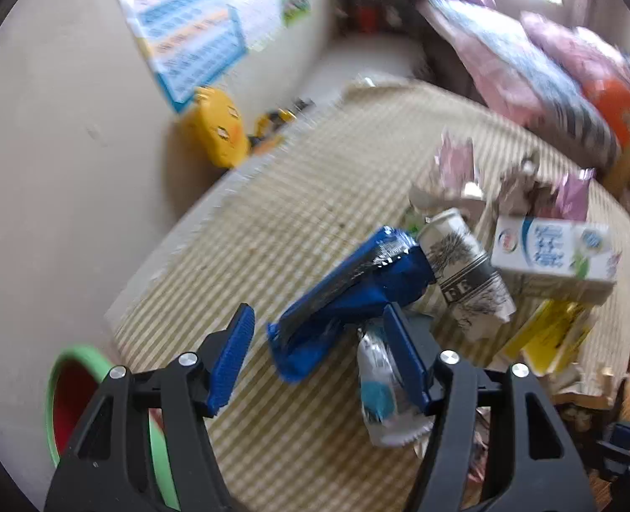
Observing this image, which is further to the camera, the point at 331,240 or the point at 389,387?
the point at 331,240

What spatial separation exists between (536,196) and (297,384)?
0.245 m

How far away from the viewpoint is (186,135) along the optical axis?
1.746 ft

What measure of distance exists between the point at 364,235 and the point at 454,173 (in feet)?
0.325

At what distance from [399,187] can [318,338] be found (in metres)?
0.160

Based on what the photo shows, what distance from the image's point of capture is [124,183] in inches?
15.46

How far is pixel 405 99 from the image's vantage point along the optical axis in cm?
29.8

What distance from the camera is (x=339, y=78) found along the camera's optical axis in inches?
46.93

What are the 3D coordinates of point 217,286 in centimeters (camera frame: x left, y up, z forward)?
(8.3, -2.7, 20.9)

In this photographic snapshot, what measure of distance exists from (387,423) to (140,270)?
0.259m

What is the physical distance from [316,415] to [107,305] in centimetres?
48.0

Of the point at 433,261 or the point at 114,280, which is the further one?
the point at 114,280

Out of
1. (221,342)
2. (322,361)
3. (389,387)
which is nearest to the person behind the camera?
(221,342)

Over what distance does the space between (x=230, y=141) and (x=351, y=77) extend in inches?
40.53

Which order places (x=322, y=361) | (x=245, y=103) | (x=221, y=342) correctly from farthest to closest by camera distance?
1. (x=245, y=103)
2. (x=322, y=361)
3. (x=221, y=342)

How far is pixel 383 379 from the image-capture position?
12.7 cm

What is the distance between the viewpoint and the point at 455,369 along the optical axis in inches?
2.58

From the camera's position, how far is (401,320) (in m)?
0.096

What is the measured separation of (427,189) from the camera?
0.197 meters

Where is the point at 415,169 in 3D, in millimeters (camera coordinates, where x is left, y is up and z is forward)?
(-102, 87, 239)

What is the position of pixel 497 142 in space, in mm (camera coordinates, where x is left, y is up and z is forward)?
(-238, 145, 249)

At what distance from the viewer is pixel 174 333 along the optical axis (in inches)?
7.59
